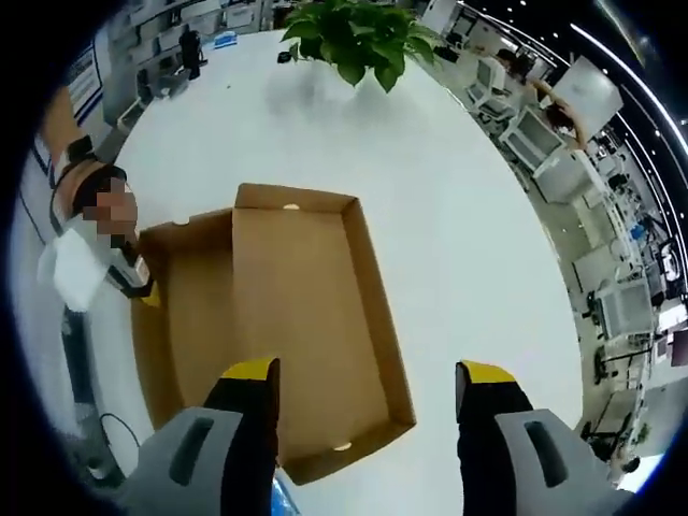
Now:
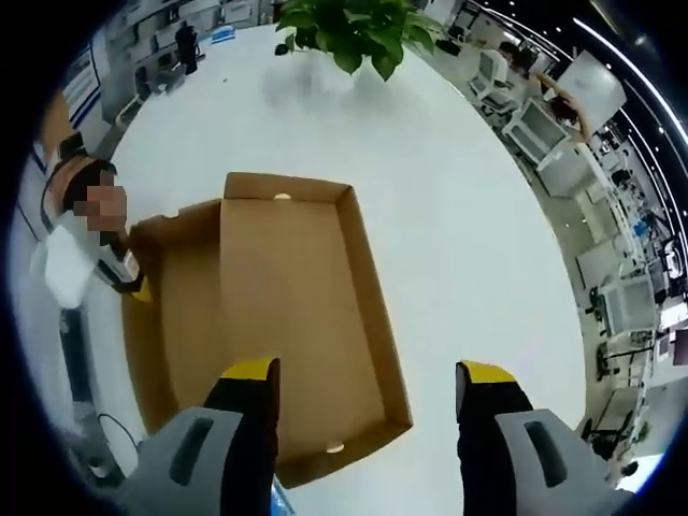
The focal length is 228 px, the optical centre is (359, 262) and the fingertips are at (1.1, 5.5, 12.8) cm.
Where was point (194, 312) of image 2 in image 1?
[201, 316]
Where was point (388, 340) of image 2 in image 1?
[393, 343]
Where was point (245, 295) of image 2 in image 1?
[257, 301]
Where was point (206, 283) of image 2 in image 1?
[214, 288]
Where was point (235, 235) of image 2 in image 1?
[247, 244]
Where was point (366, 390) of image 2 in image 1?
[370, 391]
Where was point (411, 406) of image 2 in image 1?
[414, 406]
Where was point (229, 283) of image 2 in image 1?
[240, 290]
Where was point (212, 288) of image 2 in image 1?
[220, 294]
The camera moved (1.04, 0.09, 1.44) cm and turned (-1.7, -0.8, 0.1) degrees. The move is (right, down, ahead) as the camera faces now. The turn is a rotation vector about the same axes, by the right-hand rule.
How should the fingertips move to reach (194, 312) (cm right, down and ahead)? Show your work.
Same point in image 1: (201, 316)
Lens distortion: too large to triangulate
Depth by eye ~ 23.5 cm
Right of the camera ~ -21.7 cm
Down from the camera ~ 6.6 cm
Offset = (right, down, depth) - fingertips = (-21.7, 6.6, 23.5) - (1.1, 5.5, 12.8) = (-22.8, 1.1, 10.7) cm
Between the fingers? no
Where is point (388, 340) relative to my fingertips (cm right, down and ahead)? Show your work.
Same point in image 1: (393, 343)
Lens distortion: small
Without the rotation = (393, 343) rotated by (1.7, 0.8, -0.1) degrees = (396, 336)
Parallax in x = 396 - 388 = 8 px, too small to triangulate
Depth by eye ~ 23.8 cm
Right of the camera ~ 3.2 cm
Down from the camera ~ 8.6 cm
Offset = (right, down, depth) - fingertips = (3.2, 8.6, 23.8) - (1.1, 5.5, 12.8) = (2.1, 3.1, 11.0) cm
Between the fingers? no
